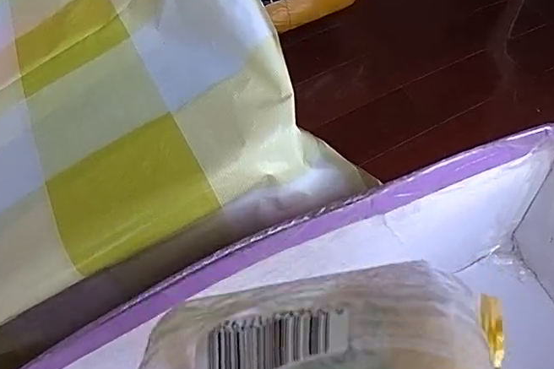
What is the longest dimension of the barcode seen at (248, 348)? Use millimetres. 27 millimetres
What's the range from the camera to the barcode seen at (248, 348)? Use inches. 3.5 inches
